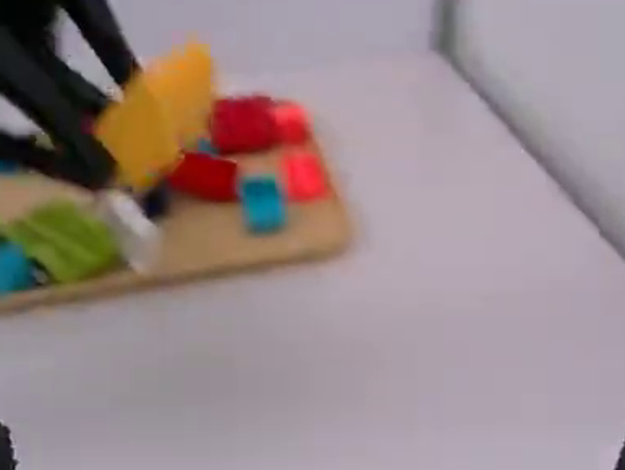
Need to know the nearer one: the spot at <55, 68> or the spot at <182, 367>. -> spot at <55, 68>
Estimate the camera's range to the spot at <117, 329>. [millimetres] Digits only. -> 436
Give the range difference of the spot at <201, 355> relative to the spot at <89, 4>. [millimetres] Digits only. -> 190
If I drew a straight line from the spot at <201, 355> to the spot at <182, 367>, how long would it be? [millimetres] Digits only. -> 14
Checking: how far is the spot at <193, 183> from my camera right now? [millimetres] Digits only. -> 538
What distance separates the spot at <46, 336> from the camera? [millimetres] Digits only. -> 434
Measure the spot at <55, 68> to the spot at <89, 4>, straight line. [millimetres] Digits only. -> 36
